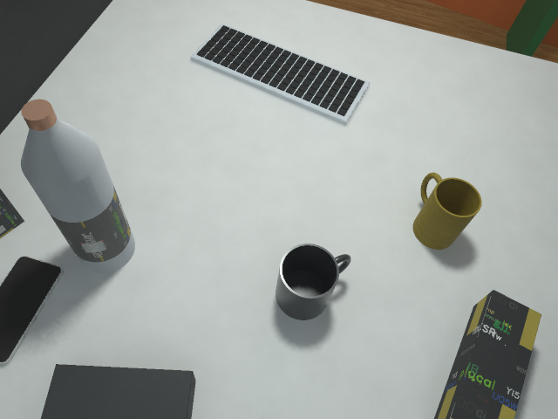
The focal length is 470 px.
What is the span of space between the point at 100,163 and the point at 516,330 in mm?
596

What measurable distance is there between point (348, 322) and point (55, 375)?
1.338 ft

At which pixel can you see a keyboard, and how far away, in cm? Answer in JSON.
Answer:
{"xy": [282, 72], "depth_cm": 97.0}

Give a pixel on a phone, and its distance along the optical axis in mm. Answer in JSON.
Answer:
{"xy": [23, 300], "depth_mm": 685}

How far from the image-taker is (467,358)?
0.639 metres

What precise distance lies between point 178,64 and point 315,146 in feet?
1.143

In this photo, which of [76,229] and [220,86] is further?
[220,86]

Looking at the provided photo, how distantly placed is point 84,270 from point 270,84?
1.649 ft

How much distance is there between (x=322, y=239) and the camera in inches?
30.96

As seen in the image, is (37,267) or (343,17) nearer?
(37,267)

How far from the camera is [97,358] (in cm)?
65.8

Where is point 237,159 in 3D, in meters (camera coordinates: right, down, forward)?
(-0.076, -0.092, 0.863)

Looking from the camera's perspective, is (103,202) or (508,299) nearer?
(103,202)

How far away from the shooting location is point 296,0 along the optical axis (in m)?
1.134

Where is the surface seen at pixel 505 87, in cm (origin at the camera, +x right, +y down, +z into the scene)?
(49.4, -26.6, 102.3)

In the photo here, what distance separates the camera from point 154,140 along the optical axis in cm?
87.2

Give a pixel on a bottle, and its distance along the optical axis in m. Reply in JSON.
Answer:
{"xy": [76, 188], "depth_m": 0.543}

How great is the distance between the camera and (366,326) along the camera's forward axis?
712 mm

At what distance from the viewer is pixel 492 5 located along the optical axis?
246.3 centimetres

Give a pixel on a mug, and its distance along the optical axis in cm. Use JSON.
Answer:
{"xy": [308, 279], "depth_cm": 74.1}

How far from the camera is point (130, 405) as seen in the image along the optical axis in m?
0.576
